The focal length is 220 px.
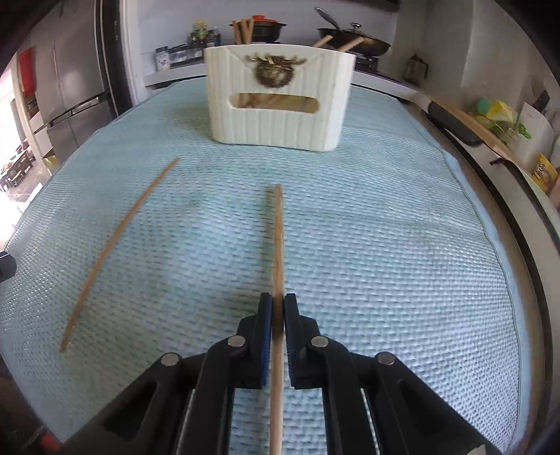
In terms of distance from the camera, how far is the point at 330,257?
0.489 feet

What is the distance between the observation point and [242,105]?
19.7cm

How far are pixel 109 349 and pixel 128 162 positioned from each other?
238 mm

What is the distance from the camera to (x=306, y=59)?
146 mm

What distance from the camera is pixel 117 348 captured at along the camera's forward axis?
0.096 meters

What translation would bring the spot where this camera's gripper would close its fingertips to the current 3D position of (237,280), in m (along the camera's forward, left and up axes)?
(0.006, 0.026, 0.012)

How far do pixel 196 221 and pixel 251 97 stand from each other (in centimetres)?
14.3

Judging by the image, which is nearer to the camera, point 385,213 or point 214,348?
point 214,348

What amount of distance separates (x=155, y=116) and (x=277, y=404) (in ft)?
1.589

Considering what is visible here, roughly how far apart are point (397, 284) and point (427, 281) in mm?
32

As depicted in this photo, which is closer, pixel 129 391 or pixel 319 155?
pixel 129 391

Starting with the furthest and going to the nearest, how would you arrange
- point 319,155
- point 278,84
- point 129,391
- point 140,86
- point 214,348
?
point 140,86 → point 319,155 → point 278,84 → point 214,348 → point 129,391

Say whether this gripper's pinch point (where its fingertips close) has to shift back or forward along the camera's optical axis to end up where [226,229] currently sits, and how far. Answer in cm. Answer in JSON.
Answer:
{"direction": "forward", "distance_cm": 3.0}

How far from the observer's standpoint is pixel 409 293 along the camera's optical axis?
132 mm

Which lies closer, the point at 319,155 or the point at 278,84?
the point at 278,84

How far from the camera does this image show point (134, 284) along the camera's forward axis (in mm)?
125

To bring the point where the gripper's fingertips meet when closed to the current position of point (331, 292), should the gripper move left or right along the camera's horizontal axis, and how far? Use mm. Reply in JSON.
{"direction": "right", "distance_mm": 34}

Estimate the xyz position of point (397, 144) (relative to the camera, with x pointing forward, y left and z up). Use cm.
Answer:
(27.5, -18.9, 15.3)

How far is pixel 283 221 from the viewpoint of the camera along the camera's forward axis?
168mm

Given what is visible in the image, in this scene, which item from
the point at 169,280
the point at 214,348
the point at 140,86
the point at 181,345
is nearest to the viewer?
the point at 214,348

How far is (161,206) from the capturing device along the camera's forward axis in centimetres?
17.3

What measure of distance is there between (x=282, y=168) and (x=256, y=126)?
0.063 metres

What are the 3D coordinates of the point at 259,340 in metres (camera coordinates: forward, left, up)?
(0.079, 0.007, -0.039)

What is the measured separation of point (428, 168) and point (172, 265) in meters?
0.338

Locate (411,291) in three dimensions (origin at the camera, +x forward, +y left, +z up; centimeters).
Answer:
(13.3, -9.9, -3.6)

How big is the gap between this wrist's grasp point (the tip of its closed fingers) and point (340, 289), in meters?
0.041

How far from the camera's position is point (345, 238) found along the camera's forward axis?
0.160 metres
